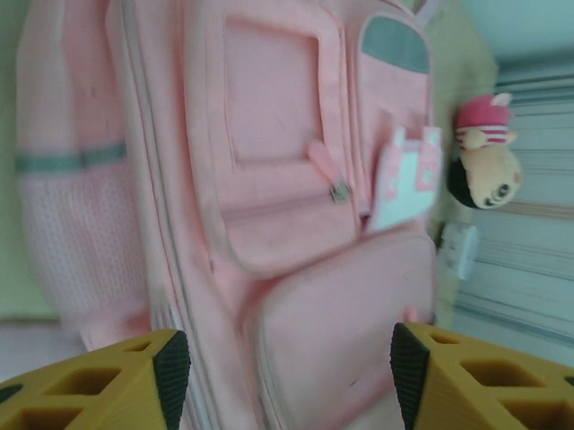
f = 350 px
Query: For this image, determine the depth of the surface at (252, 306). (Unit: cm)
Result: 19.2 cm
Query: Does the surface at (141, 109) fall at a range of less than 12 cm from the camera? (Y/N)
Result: N
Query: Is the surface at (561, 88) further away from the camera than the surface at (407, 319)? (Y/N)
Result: Y
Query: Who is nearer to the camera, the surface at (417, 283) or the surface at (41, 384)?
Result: the surface at (41, 384)
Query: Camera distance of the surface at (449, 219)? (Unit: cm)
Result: 60.1 cm
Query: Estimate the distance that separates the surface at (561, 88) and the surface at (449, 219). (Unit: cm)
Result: 35.1 cm
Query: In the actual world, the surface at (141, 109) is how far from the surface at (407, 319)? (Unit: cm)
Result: 25.6 cm
